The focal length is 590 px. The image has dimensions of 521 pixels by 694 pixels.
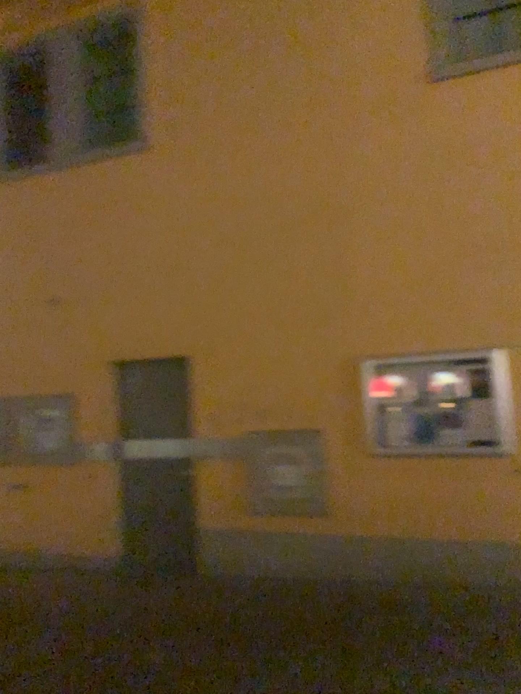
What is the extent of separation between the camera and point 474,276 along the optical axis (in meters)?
4.61

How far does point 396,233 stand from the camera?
191 inches

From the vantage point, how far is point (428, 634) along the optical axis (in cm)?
369

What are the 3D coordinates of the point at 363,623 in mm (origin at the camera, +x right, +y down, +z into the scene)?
(700, 1908, 3941)

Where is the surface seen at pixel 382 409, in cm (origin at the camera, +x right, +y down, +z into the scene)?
(100, 57, 478)

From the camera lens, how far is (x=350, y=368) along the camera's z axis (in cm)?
491

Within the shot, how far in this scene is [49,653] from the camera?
3.86m

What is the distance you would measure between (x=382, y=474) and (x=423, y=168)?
8.30 ft

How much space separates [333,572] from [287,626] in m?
0.95

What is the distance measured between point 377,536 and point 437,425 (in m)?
1.03

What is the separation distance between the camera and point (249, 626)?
4.07 meters

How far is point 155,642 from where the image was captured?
393cm

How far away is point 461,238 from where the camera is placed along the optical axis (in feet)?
15.3

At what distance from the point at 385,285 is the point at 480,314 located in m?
0.78

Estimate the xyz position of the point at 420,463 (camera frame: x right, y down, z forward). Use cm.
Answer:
(128, 98, 466)

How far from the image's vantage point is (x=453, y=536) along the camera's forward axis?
4531 millimetres
